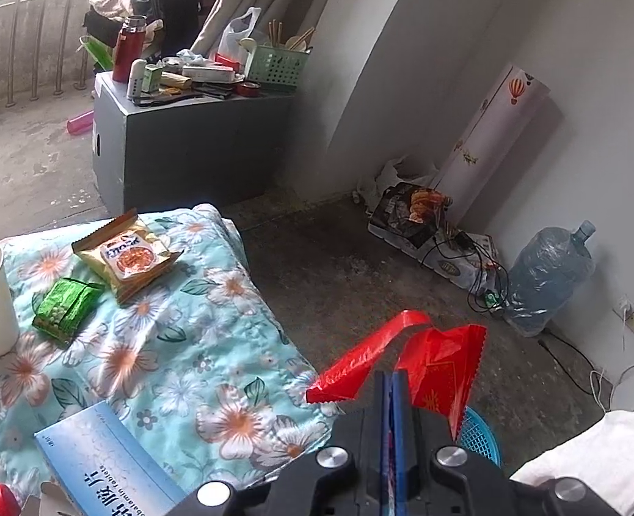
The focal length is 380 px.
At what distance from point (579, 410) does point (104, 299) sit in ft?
4.888

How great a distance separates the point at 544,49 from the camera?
3.634 ft

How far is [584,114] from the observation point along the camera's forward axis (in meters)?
1.084

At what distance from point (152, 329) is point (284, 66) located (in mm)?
1008

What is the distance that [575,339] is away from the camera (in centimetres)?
132.8

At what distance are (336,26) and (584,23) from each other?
0.944 metres

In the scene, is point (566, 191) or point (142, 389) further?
point (566, 191)

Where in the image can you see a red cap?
(1, 512)

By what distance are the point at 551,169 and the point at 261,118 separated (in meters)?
1.100

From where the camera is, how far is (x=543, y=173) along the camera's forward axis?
127.7 centimetres

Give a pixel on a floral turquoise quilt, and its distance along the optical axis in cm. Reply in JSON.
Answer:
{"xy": [189, 347], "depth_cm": 32.9}

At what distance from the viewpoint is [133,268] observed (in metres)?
0.353

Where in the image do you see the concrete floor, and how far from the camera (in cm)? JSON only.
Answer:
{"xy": [384, 274], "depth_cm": 127.8}

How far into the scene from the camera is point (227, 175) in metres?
1.181

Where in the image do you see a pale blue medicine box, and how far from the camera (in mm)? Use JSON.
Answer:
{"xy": [109, 469], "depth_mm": 195}

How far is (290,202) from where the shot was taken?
140.7 cm

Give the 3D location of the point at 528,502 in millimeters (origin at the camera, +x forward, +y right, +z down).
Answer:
(57, 42, 51)

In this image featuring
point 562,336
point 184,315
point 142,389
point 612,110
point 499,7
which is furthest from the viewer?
point 562,336

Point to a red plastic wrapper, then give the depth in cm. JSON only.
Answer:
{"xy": [433, 365], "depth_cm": 12.6}

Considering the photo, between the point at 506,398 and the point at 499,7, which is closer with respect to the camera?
the point at 506,398

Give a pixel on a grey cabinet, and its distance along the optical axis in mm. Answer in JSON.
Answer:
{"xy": [189, 151], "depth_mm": 999}

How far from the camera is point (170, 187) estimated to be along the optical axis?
103.5 centimetres

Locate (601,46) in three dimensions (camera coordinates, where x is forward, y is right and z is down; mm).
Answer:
(938, 1002, -844)
